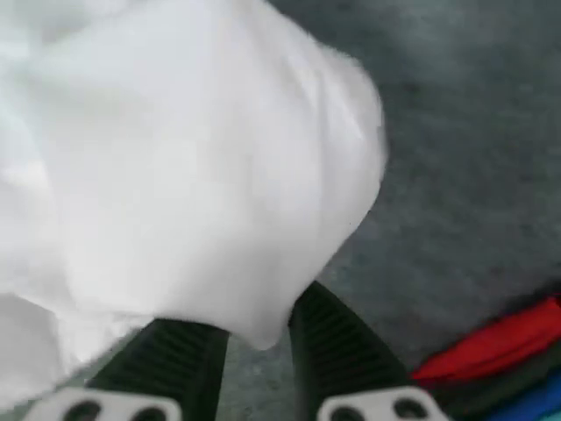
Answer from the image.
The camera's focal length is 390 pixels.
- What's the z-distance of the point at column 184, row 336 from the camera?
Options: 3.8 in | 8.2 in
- 3.8 in
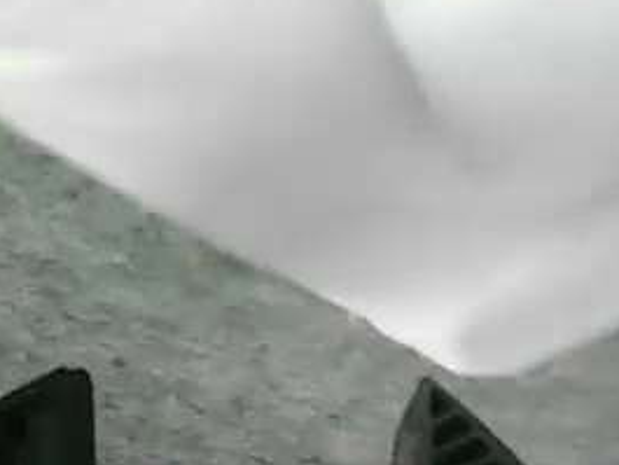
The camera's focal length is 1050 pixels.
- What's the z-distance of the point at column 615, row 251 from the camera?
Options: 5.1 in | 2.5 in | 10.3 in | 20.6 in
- 5.1 in
